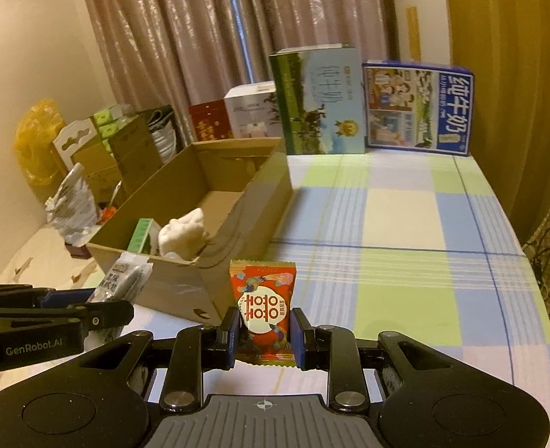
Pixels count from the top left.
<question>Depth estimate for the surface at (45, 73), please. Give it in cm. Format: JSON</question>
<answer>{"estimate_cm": 121.1}</answer>
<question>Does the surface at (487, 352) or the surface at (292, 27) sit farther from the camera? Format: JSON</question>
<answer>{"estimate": "surface at (292, 27)"}</answer>
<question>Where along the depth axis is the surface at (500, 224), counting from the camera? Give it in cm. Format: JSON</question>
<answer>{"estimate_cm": 43.5}</answer>
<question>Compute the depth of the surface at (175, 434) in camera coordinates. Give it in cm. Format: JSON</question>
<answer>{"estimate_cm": 4.2}</answer>
